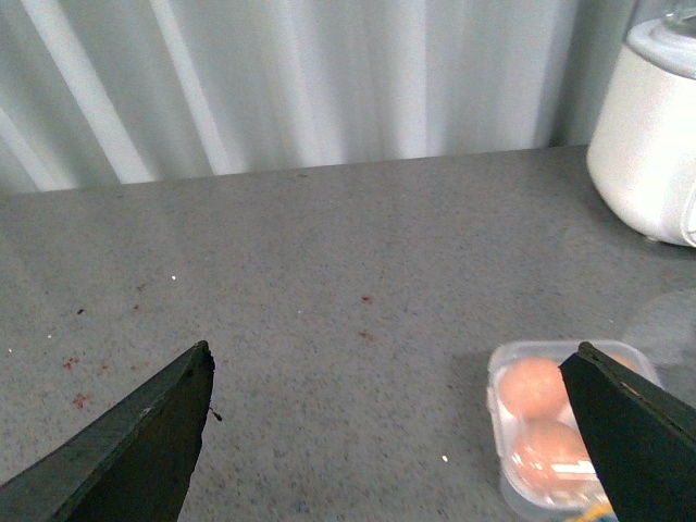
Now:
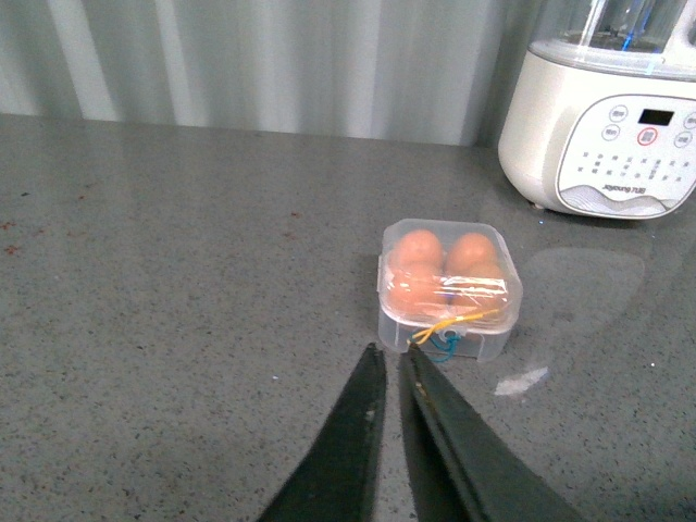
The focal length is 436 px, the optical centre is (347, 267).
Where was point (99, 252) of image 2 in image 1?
hidden
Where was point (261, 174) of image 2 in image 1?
[317, 237]
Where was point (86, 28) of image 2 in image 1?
[106, 97]
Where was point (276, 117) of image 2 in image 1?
[317, 147]
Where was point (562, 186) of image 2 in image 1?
[692, 227]
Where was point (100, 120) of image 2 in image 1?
[137, 183]
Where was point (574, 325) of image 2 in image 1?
out of view
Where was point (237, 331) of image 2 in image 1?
[337, 505]
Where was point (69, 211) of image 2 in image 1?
[127, 330]
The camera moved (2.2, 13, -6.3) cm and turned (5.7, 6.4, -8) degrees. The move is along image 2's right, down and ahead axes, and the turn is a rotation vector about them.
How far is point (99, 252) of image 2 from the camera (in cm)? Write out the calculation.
In image 1: hidden, so can't triangulate
Estimated depth ≈ 39.9 cm
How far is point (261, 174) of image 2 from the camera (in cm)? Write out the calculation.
In image 1: (317, 237)
Lens distortion: small
Corrected for the turn = (317, 237) rotated by (-5.7, -6.4, 8) degrees = (269, 273)
Disparity in y = 273 - 174 = 99 px
Pixels from centre = 273 - 267 = 6 px
Depth = (focal length × move down - pixels from centre × move ahead) / disparity = (436 × 13 - 6 × (-6.3)) / 99 = (5668 - (-37.8)) / 99 = 5705.8 / 99 = 57.6 cm
